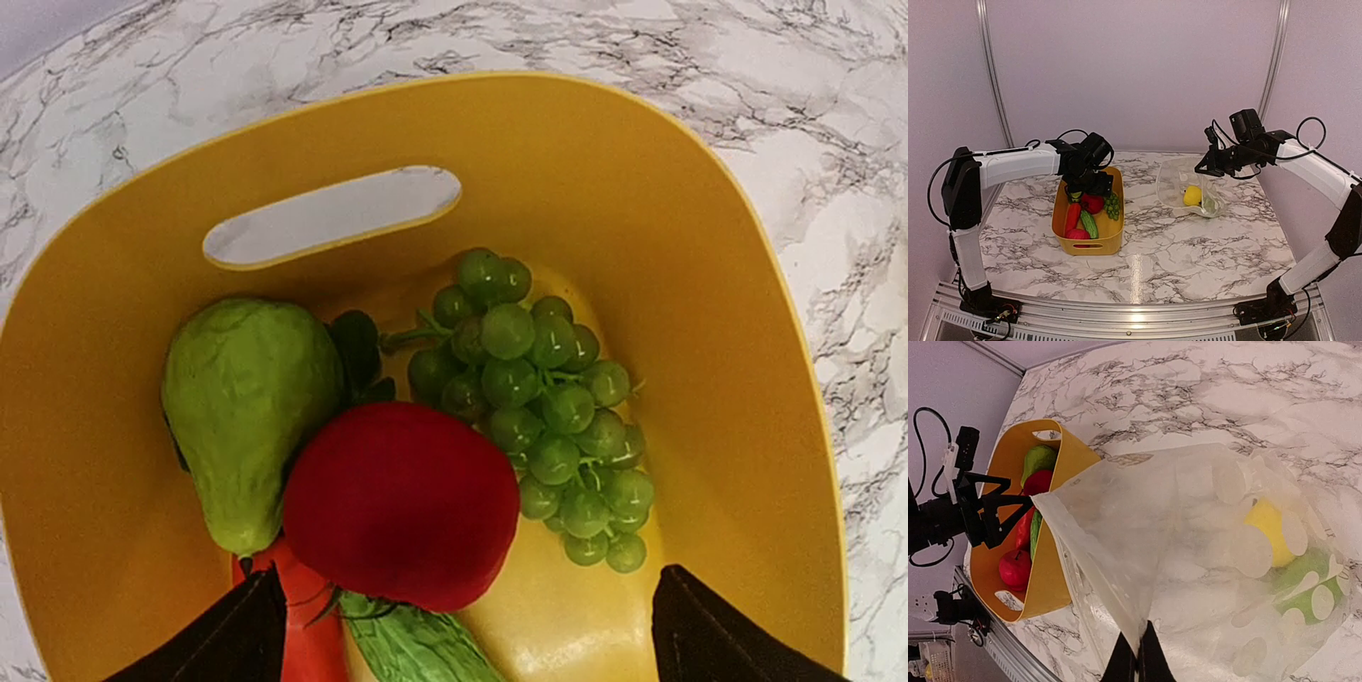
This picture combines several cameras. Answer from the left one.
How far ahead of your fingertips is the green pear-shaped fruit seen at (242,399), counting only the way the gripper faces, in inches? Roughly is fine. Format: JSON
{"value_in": 2}

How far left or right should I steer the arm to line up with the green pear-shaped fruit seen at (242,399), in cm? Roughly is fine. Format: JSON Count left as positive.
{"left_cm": 7}

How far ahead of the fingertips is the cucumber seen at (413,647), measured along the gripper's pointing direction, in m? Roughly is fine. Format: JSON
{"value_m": 0.03}

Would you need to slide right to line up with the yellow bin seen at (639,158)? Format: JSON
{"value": true}

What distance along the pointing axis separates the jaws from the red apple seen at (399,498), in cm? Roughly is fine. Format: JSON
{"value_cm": 4}

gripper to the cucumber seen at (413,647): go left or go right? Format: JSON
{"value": "left"}

